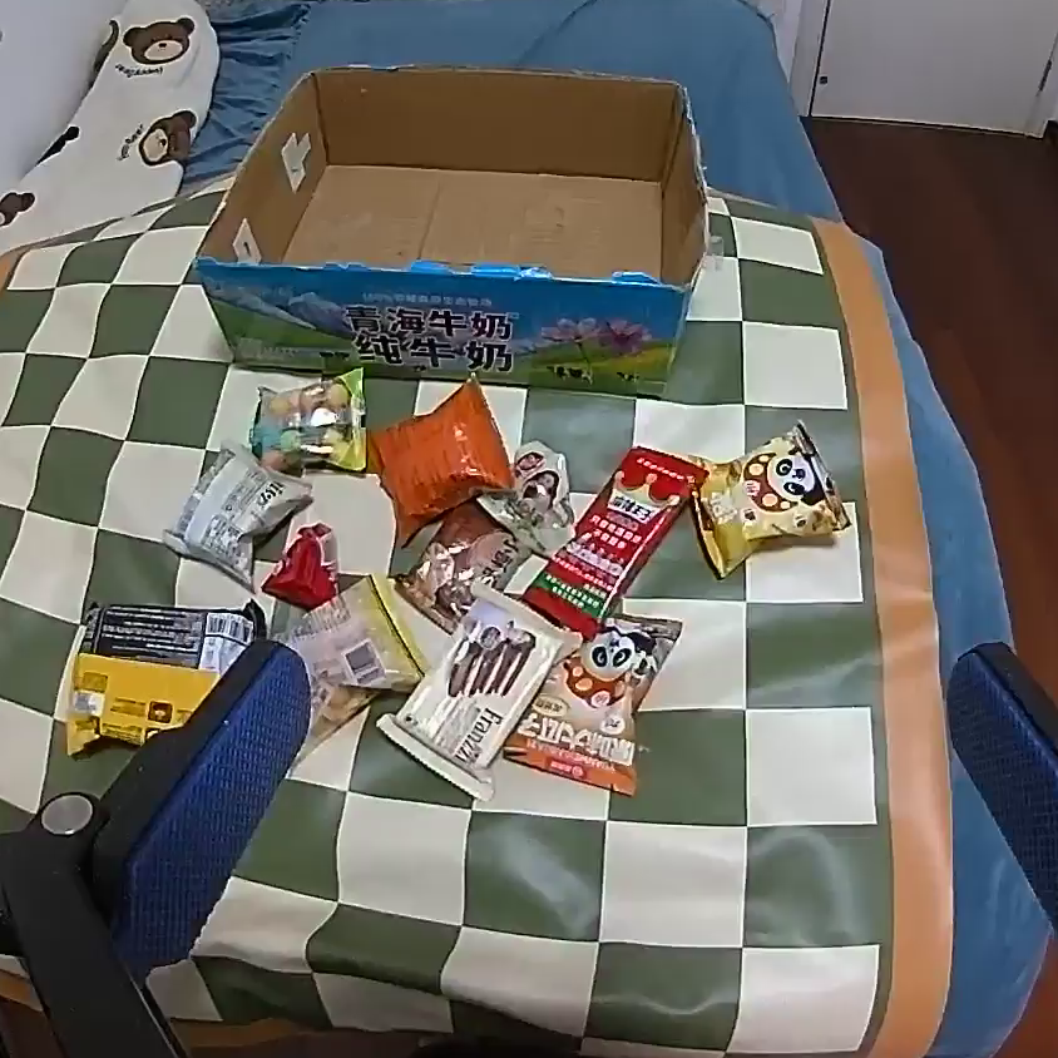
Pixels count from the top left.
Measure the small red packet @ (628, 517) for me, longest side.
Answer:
Roughly 15.4 centimetres.
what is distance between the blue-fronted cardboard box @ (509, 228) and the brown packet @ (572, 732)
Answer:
About 46.2 centimetres.
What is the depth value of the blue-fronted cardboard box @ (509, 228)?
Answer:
Roughly 71.1 centimetres from the viewpoint.
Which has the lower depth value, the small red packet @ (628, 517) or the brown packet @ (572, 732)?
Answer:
The brown packet, it seems.
